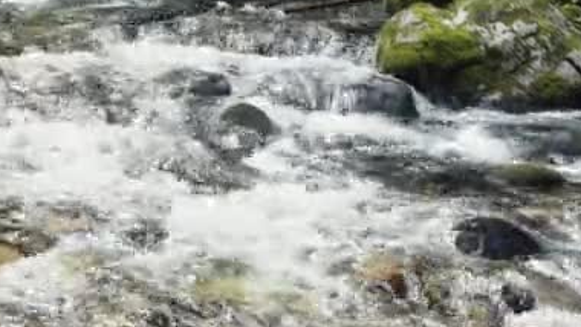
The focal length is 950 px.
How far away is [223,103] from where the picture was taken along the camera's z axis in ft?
31.8

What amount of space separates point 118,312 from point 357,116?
471 cm

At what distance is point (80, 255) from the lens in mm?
6043

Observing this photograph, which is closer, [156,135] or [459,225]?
[459,225]

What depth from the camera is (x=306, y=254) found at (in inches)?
248

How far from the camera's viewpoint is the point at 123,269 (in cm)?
589

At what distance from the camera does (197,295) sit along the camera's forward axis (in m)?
5.60

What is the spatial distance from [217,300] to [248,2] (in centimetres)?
946

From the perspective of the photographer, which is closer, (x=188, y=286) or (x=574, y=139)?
(x=188, y=286)

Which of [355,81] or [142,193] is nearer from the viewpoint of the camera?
[142,193]

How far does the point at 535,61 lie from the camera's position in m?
10.2

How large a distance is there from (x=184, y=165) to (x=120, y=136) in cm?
89

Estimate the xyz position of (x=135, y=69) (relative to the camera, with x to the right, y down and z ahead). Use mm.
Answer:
(-1755, -1063, 10726)

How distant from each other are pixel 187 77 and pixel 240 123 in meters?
1.79

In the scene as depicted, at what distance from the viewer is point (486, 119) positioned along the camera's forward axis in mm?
9615

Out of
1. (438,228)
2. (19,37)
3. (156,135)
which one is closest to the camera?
(438,228)

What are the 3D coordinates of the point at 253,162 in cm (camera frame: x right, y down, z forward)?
(-32, -1, 820)

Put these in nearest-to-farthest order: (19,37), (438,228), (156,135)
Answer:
1. (438,228)
2. (156,135)
3. (19,37)

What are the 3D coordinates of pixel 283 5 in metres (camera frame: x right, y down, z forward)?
(-0.10, -2.32, 13.97)

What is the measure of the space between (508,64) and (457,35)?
0.61 meters

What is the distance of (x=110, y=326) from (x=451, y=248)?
2440 millimetres

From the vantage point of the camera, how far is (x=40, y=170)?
7.65 m

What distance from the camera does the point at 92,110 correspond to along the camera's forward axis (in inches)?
364
